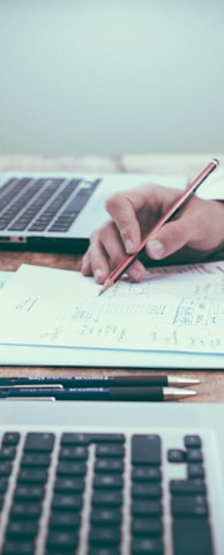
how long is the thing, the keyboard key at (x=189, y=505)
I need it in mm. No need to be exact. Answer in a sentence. The object referred to as the keyboard key at (x=189, y=505) is roughly 16 mm long.
